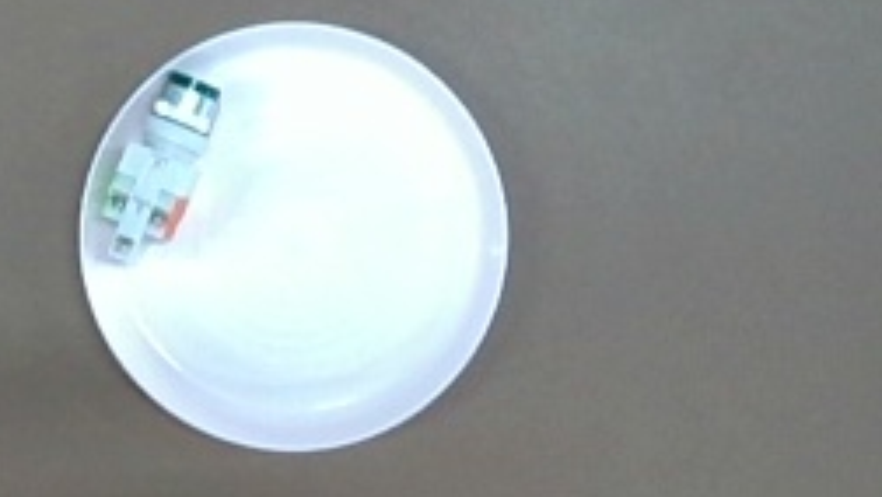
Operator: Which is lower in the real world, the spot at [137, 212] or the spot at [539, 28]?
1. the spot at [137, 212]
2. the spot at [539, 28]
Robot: 2
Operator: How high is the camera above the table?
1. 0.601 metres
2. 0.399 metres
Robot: 1
